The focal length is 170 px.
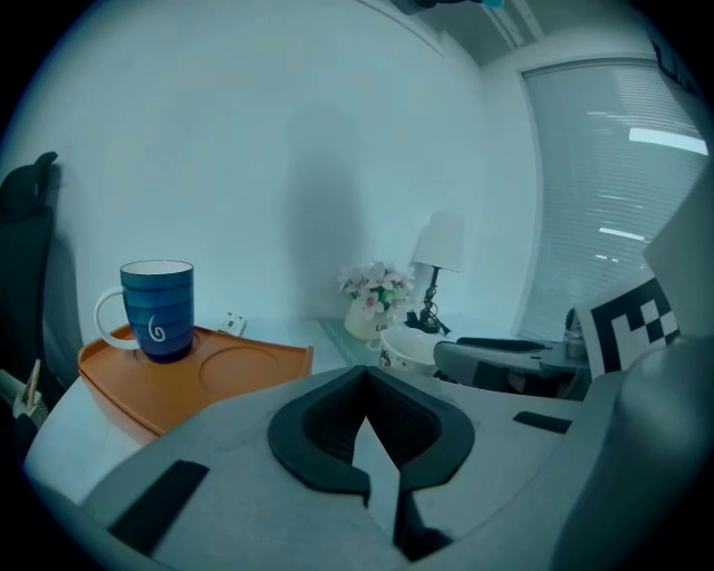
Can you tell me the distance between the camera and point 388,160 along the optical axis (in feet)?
1.387

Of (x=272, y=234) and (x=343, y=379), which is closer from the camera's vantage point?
(x=343, y=379)

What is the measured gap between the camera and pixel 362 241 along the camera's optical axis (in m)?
0.451

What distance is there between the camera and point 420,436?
5.8 centimetres

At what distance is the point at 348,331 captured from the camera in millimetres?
407

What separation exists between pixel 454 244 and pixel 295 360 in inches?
19.73

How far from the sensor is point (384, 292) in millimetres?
333

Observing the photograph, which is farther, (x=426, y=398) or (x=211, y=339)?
(x=211, y=339)

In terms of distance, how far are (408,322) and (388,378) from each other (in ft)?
1.542

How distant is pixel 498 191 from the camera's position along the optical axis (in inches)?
26.08

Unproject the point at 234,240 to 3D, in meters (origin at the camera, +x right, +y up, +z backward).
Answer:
(-0.273, 0.097, -0.309)

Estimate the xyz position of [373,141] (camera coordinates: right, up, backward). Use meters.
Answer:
(0.034, 0.405, -0.387)

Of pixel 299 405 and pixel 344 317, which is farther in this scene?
pixel 344 317

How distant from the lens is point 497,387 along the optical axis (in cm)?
8.0

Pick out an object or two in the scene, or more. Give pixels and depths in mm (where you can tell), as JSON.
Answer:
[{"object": "blue mug", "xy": [157, 309]}, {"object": "orange tray", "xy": [258, 374], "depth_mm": 144}]

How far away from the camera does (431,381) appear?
0.084 m

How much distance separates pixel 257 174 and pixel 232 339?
1.106 feet

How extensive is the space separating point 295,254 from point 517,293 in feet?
2.905
